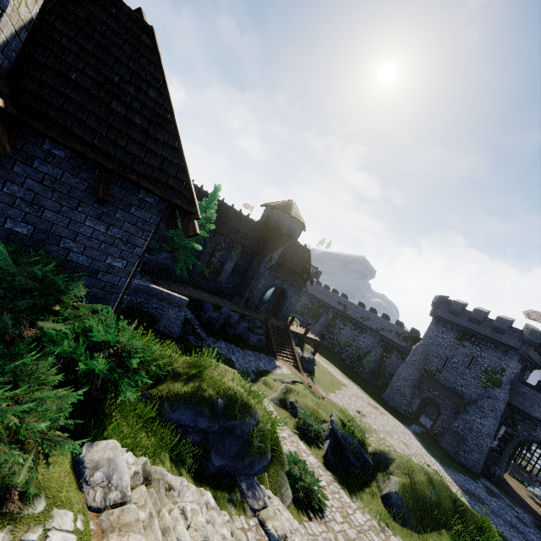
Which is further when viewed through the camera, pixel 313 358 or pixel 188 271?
pixel 313 358

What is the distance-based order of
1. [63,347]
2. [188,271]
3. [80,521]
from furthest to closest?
[188,271], [63,347], [80,521]

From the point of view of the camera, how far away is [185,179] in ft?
18.4

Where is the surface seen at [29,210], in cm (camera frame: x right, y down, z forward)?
(-419, -105, 469)

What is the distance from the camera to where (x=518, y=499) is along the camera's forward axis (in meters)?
29.7

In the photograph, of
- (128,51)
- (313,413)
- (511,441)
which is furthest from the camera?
(511,441)

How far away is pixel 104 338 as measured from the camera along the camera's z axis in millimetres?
4375

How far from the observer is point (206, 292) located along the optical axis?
27484 millimetres

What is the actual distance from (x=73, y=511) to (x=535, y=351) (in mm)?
44638

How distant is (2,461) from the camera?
2.32 m

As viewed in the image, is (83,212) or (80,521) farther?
(83,212)

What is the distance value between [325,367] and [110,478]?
126 ft

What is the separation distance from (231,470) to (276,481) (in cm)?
332

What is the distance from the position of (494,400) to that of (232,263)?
3355 cm

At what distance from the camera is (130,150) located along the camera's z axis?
498cm

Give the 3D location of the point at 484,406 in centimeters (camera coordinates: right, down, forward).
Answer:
(2463, 1560, 3109)

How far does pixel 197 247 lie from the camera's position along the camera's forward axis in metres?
23.2

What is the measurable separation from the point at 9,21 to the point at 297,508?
42.5ft

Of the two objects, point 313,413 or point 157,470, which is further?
point 313,413

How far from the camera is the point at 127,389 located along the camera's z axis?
4.10 m

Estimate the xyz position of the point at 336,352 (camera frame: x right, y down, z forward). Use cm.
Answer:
(1276, 1585, 5203)

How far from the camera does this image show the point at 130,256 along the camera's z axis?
5699 mm

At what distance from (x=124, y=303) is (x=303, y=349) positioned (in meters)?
19.1
